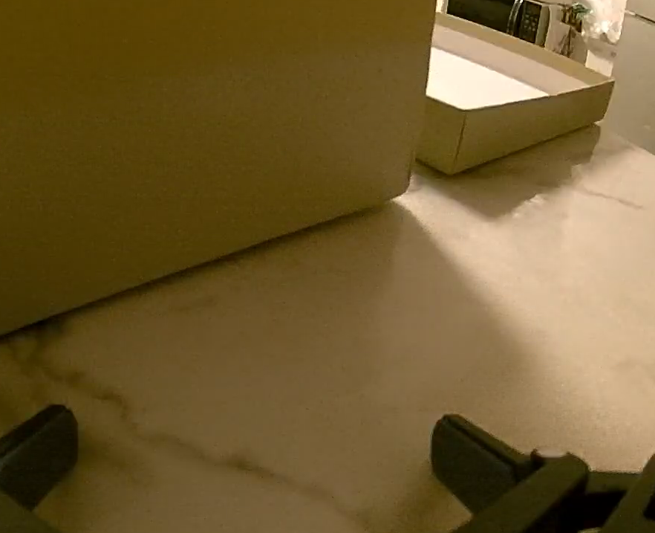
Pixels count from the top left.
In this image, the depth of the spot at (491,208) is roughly 27 centimetres.
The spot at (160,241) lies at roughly 18 centimetres from the camera.
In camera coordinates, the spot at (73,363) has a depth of 16 centimetres.
